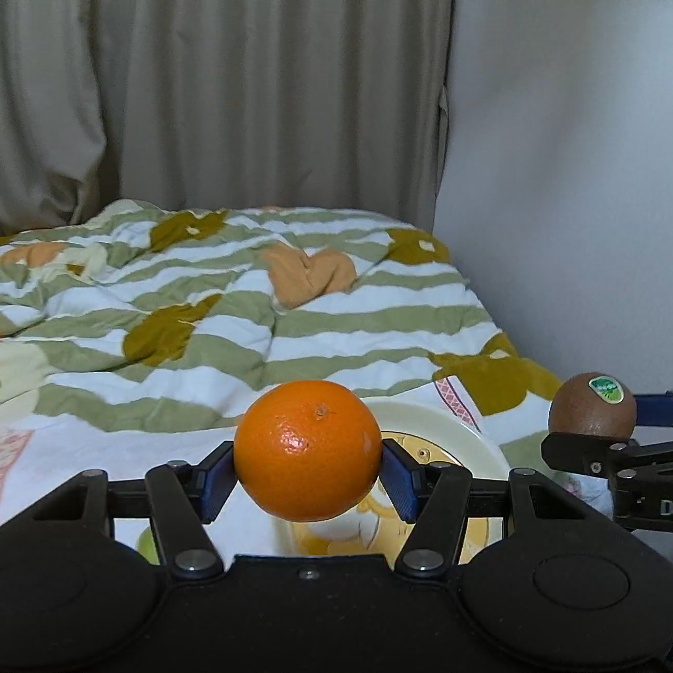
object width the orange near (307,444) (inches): 2
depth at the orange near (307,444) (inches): 5
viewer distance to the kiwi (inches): 6
